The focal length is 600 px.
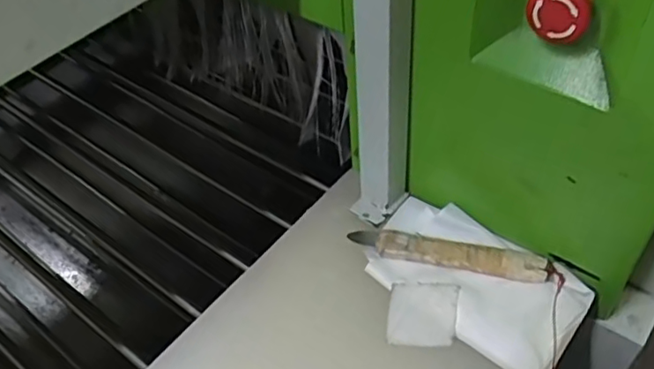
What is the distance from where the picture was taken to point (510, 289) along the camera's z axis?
1.557 feet

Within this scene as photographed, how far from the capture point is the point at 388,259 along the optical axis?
50.3 cm

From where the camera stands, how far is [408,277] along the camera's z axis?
1.591 feet

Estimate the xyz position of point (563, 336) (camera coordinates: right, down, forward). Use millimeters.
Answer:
(178, 115, 453)

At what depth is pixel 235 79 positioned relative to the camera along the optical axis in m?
0.622

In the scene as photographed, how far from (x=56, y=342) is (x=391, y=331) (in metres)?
0.511

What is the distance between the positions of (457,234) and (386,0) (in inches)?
8.40

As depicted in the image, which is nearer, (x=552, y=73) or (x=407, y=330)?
(x=552, y=73)

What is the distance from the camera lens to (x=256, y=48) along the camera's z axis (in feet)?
1.926

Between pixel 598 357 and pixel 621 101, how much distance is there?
262 millimetres

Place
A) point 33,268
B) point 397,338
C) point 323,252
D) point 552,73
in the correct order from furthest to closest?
point 33,268 > point 323,252 > point 397,338 > point 552,73

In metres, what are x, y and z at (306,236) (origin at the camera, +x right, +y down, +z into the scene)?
(-0.018, 0.046, 0.533)

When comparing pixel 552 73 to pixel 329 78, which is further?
pixel 329 78

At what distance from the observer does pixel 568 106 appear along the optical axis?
15.42 inches

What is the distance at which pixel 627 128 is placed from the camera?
14.63 inches

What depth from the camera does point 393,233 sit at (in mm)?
517

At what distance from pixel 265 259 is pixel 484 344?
18.9 cm

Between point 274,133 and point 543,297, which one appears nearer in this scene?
point 543,297

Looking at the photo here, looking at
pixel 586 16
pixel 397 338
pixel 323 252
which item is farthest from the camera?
pixel 323 252

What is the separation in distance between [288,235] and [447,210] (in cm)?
14.1

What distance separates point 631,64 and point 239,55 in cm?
37.1

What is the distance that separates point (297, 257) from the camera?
0.511 meters

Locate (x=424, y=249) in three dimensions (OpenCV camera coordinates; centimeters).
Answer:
(8.1, 5.4, 50.1)
